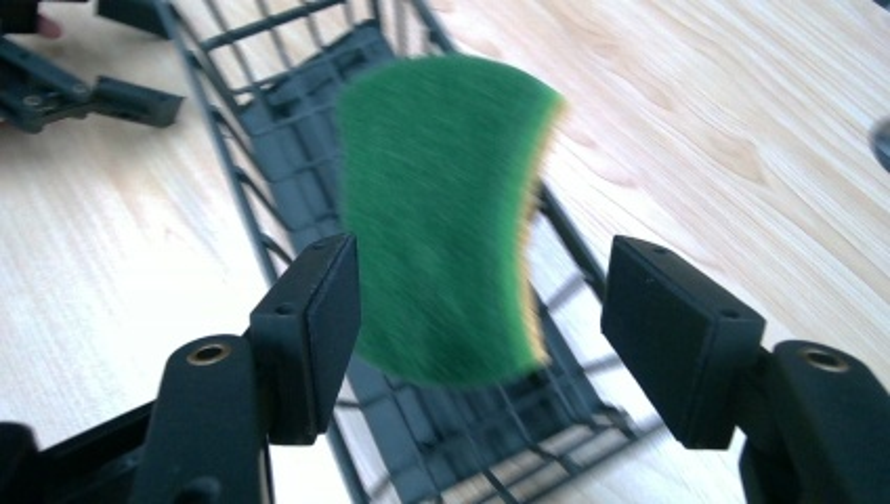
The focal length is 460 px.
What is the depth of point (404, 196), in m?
0.141
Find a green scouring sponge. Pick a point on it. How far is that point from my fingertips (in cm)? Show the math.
Where the fingertips would meet: pixel (480, 278), depth ≈ 11.2 cm
Green scouring sponge: pixel (446, 118), depth ≈ 13.4 cm
Forward = object depth - fingertip depth = 13.4 - 11.2 = 2.2 cm
Right of the fingertips ≈ -0.8 cm
Down from the fingertips ≈ -4.6 cm
Total distance = √(forward² + right² + down²) = √(2.2² + (-0.8)² + (-4.6)²) = 5.2 cm
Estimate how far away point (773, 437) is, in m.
0.063
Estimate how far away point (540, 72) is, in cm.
28.9
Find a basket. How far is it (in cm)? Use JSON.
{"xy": [485, 446], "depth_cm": 18.8}
